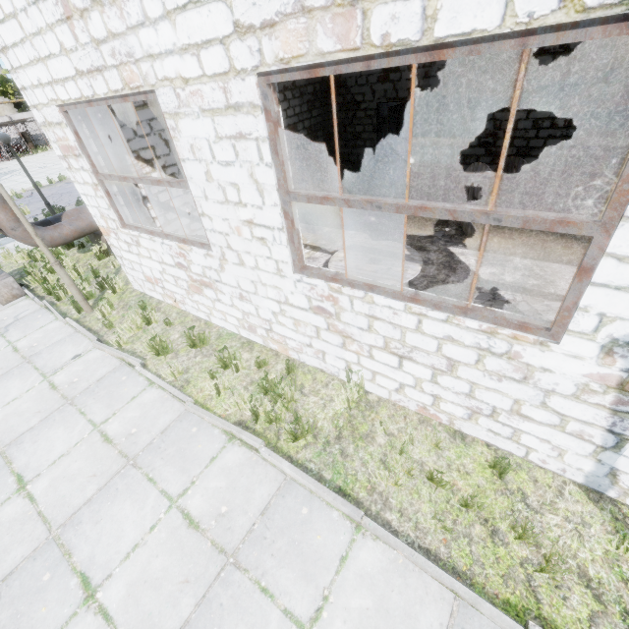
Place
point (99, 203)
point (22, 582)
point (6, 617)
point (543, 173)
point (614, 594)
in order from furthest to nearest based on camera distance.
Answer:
1. point (543, 173)
2. point (99, 203)
3. point (22, 582)
4. point (6, 617)
5. point (614, 594)

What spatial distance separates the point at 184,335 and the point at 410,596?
17.6 feet

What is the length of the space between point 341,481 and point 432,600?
1321mm

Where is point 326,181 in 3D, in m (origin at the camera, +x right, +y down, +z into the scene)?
(0.45, -4.93, 11.63)

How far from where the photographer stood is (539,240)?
6.70 meters

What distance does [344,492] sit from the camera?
365 cm

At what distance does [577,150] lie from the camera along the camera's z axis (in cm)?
874

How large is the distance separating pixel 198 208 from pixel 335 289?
2.38m

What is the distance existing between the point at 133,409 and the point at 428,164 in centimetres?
1145

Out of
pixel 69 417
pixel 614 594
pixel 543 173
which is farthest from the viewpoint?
pixel 543 173

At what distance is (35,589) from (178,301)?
4808 millimetres

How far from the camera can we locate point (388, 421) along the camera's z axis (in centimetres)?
429

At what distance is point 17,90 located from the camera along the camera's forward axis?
125 feet

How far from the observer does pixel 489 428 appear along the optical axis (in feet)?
12.2

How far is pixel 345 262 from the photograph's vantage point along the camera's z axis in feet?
18.0

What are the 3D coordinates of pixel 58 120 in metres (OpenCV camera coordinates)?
(-4.35, -3.30, 5.34)

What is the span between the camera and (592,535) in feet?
10.1

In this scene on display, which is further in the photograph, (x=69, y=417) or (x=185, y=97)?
(x=69, y=417)

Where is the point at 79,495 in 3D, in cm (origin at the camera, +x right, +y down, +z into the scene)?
(-300, 231, 401)

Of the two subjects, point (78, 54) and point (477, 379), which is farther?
point (78, 54)

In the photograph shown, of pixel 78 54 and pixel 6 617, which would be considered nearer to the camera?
pixel 6 617

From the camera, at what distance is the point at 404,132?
10766 mm

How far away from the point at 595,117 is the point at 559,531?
10.1m
